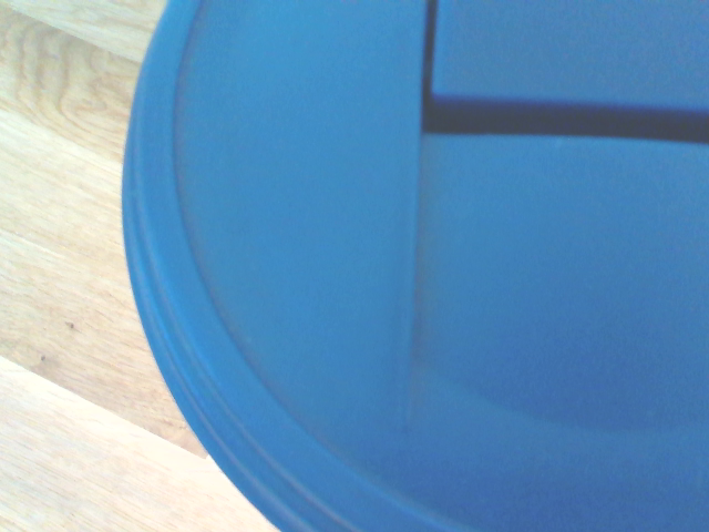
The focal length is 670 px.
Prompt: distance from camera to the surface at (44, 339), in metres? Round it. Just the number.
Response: 0.29

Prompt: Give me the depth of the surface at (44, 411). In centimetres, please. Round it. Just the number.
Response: 28

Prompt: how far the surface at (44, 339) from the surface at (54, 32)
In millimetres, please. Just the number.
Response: 154

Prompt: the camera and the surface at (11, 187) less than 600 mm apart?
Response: yes

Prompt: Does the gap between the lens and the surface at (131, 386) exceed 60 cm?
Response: no

